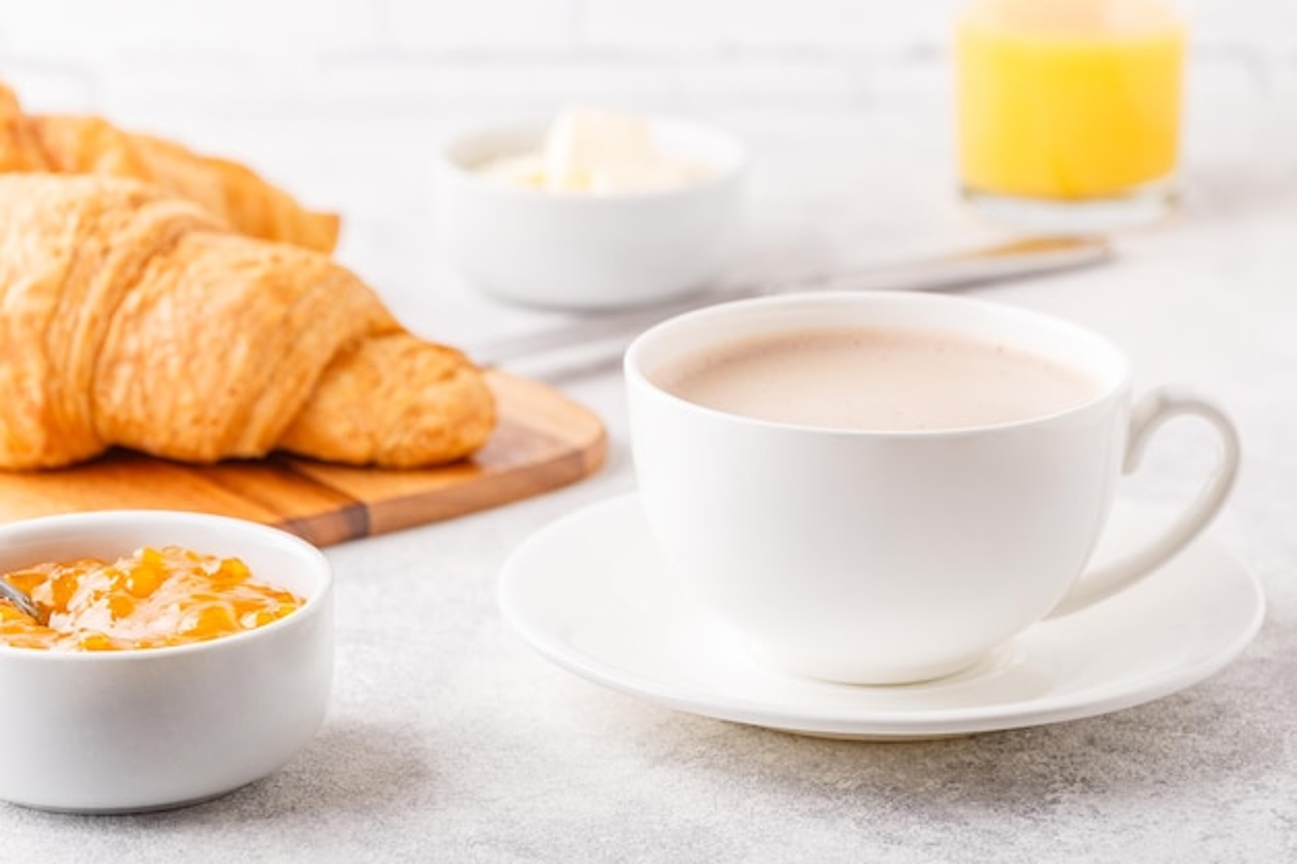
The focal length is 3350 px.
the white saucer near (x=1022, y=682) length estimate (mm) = 145
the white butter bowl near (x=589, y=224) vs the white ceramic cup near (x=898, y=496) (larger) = white ceramic cup
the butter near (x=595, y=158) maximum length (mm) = 64
